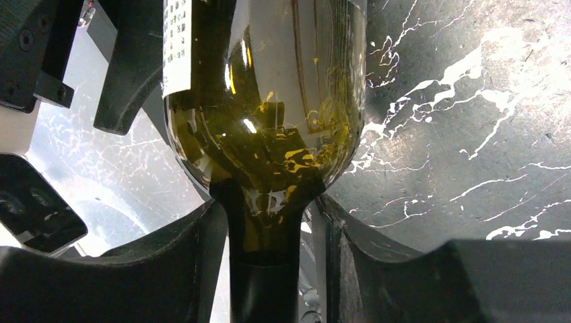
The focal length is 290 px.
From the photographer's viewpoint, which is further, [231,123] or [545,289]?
[231,123]

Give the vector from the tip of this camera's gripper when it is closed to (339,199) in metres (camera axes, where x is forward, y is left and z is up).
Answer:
(0.139, -0.060, -0.017)

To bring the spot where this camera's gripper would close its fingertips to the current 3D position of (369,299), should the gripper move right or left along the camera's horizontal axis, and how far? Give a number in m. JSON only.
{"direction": "right", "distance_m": 0.024}

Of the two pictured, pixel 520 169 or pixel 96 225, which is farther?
pixel 96 225

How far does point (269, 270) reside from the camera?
4.33 inches

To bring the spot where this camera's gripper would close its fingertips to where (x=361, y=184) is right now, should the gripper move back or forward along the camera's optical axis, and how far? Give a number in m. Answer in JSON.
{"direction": "forward", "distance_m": 0.122}

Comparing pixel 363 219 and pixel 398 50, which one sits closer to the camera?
pixel 398 50

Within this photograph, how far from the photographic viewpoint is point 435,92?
21.5cm

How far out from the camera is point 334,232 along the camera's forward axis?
92mm

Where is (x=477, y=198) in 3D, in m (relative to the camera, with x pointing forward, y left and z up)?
(0.230, -0.153, -0.027)

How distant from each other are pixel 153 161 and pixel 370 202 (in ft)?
0.95

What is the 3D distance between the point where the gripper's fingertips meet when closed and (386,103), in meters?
0.14

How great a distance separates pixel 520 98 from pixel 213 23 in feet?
0.69

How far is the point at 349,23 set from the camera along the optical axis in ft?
0.30

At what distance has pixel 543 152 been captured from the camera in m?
0.20

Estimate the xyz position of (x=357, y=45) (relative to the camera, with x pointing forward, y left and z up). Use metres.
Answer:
(0.097, -0.024, 0.040)

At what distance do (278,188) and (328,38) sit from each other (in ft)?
0.17

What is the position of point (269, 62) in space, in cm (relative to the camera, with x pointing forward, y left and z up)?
(8.6, 0.5, 3.0)

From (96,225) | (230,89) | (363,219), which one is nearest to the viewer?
(230,89)

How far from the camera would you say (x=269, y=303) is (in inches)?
4.39

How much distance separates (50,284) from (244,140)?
0.199ft

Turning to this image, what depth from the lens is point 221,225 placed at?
132 mm

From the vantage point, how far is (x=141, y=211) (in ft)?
1.52

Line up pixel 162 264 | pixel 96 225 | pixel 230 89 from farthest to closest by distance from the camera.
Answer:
pixel 96 225, pixel 230 89, pixel 162 264

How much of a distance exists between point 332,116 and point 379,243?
41mm

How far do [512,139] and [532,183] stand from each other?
0.120ft

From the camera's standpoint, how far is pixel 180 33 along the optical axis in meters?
0.09
